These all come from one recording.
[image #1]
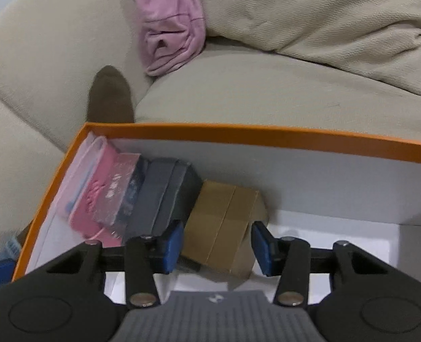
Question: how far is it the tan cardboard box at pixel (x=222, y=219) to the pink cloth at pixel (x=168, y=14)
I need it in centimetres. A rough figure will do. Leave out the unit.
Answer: 30

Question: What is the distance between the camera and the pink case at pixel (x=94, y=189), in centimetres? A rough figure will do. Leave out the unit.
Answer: 17

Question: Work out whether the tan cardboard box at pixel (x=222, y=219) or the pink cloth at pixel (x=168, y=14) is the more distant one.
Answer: pink cloth

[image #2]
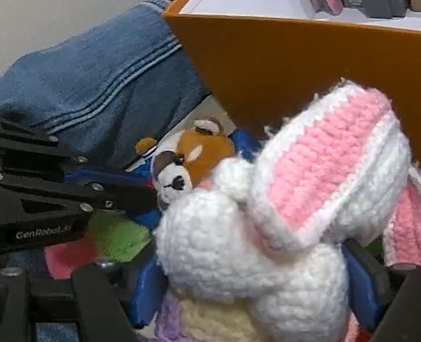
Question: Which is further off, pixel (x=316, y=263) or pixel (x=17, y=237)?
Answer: pixel (x=17, y=237)

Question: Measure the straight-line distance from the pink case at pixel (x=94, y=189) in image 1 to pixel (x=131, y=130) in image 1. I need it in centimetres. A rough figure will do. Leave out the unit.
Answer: 5

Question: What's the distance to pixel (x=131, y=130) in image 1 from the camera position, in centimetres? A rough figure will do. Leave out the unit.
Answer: 16

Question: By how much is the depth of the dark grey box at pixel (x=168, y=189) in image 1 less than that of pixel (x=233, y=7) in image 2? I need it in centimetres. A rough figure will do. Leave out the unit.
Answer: 12

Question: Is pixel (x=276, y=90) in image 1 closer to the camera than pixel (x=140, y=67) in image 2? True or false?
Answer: true

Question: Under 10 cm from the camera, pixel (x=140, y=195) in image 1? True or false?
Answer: false

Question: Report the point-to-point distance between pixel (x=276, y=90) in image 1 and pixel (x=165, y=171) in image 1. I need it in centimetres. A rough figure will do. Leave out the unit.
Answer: 16

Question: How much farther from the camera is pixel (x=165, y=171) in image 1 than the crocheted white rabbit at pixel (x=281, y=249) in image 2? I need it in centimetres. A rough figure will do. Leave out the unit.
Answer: 8

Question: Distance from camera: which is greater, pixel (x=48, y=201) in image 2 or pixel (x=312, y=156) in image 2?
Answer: pixel (x=48, y=201) in image 2

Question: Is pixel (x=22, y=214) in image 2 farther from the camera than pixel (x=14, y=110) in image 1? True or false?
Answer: false

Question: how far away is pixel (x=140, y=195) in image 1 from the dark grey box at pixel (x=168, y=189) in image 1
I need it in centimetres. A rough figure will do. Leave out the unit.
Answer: 2

